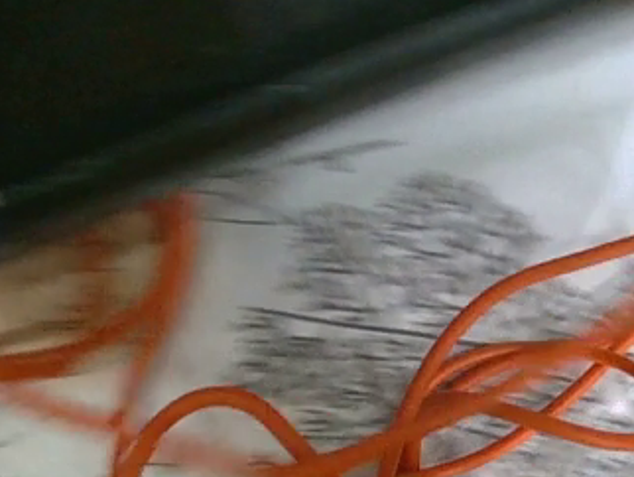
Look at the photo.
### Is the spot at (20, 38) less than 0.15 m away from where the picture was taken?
Yes

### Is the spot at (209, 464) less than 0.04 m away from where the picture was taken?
No

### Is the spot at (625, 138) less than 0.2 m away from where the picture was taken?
Yes

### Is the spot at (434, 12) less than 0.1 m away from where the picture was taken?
Yes

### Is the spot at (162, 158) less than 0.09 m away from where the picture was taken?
Yes

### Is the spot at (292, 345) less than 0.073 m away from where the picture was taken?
No

